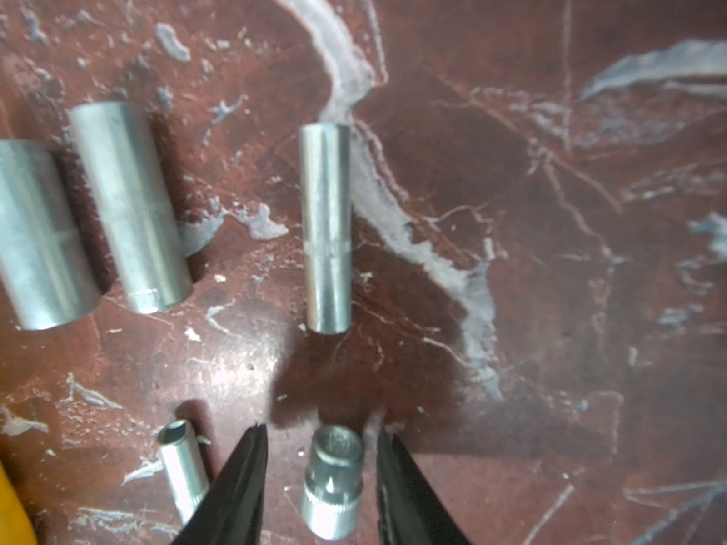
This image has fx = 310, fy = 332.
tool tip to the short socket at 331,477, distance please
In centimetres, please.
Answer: I estimate 0.9 centimetres.
